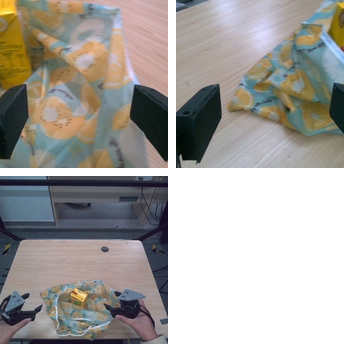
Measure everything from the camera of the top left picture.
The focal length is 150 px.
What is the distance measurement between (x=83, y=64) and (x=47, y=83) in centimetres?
5.8

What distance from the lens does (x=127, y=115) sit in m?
0.10

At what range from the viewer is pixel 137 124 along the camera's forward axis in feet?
0.31

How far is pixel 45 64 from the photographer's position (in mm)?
212

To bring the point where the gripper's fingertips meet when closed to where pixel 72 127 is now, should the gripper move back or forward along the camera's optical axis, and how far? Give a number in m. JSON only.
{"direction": "forward", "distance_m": 0.060}

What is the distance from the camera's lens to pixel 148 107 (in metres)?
0.09

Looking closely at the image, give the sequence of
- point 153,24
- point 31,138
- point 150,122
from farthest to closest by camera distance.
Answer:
point 153,24, point 31,138, point 150,122

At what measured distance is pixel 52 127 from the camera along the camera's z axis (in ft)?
0.56

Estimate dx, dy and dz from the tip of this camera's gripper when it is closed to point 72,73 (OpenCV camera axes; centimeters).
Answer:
(-1.1, -2.1, 9.1)

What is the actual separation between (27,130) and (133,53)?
0.22 meters

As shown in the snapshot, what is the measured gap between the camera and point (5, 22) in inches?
5.62

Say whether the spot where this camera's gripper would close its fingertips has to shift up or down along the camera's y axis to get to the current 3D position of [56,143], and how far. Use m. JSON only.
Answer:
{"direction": "down", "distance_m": 0.057}

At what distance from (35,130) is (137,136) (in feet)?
0.37

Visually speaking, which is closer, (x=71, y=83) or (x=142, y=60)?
(x=71, y=83)

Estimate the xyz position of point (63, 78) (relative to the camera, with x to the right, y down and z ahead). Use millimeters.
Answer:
(-29, -7, 206)

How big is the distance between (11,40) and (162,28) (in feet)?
1.05

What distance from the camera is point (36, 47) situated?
0.687 feet

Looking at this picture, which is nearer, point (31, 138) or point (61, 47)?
point (31, 138)

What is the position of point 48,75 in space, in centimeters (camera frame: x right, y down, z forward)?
(-5.0, -1.2, 20.8)

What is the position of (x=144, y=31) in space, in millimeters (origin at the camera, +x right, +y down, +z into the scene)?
(125, -109, 333)

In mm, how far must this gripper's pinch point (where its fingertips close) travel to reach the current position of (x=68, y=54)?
86

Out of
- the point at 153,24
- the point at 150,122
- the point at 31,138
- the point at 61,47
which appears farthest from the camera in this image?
the point at 153,24

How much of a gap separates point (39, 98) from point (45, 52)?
67 mm

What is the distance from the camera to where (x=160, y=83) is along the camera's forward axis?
0.809 ft

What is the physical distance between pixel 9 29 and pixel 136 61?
206 millimetres

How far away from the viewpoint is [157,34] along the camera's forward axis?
0.33 m

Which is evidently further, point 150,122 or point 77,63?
point 77,63
